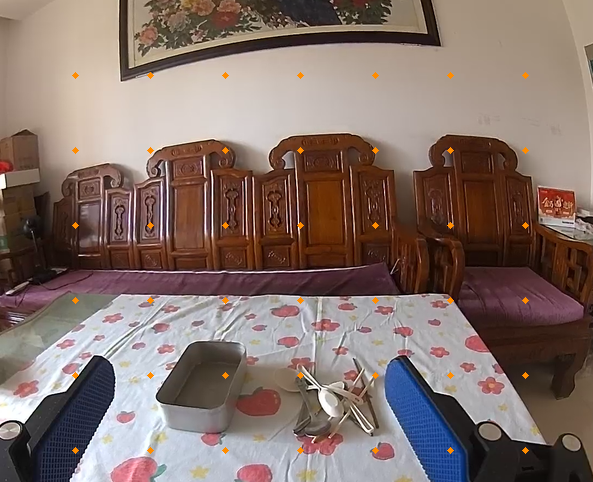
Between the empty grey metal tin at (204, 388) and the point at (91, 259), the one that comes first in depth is the empty grey metal tin at (204, 388).
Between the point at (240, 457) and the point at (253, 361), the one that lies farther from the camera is the point at (253, 361).
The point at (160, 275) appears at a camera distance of 1.61 m.
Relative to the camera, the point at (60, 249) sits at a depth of 1.83 m.
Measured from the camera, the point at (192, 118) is 1.70 m away.
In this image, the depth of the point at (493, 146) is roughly 1.49 m.
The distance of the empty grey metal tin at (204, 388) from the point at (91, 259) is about 1.64 m.
